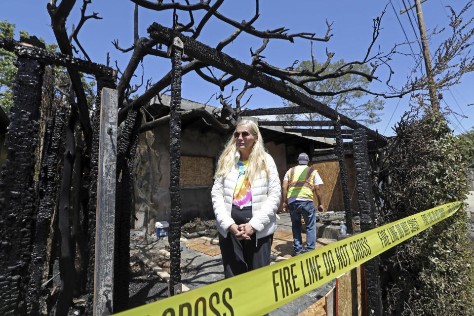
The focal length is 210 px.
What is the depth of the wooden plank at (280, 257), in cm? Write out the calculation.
Opposite edges: (270, 252), (288, 258)
True size: about 36.0 cm
Size in pixels = sqrt((288 - 270)^2 + (258 - 252)^2) = 19 px
Depth = focal length * true size / size in pixels = 210 * 36.0 / 19 = 397.9 cm
